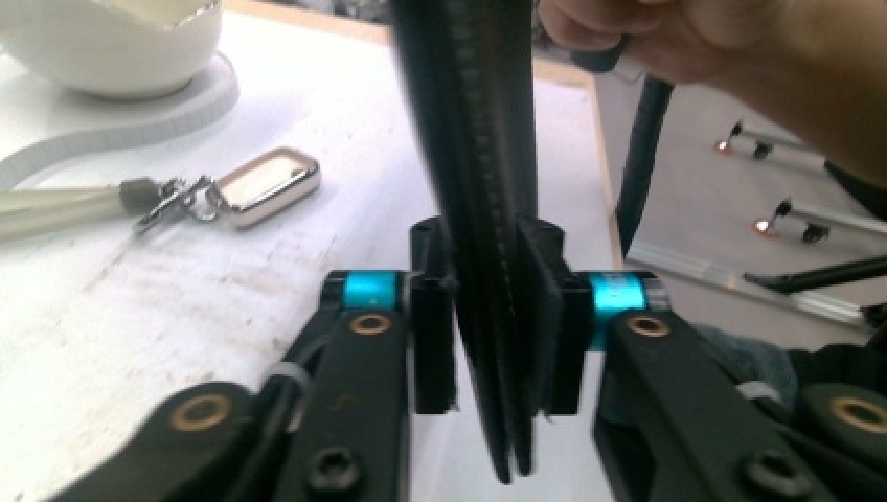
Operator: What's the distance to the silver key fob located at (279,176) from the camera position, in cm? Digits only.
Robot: 27.7
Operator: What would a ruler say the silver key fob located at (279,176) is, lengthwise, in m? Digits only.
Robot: 0.065
